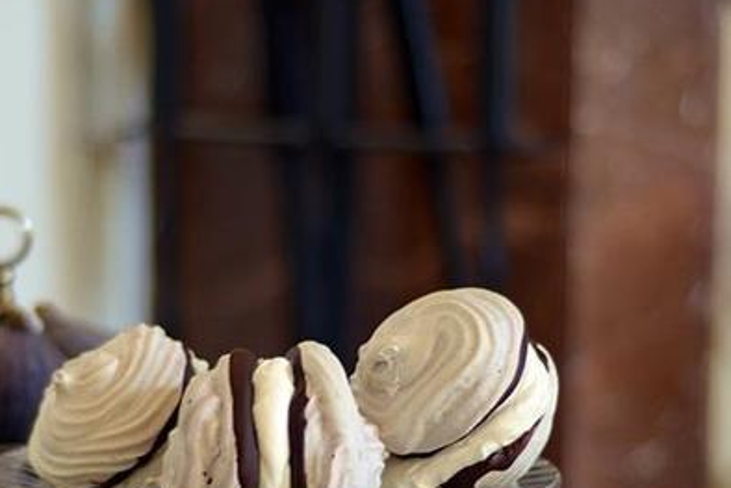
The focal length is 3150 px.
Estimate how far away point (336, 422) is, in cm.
103.9
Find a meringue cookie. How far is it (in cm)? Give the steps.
Pixel: (271, 442)
Endpoints: (166, 451), (377, 435)
Size in the image = √((377 − 166)² + (451 − 435)²) = 212 px
Physical size ≈ 7.0 cm
Distance from the camera = focal length × physical size ÷ size in the image = 3150 × 7.0 ÷ 212 = 104.0 cm
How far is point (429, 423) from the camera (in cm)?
106.7
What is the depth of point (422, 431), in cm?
106.6
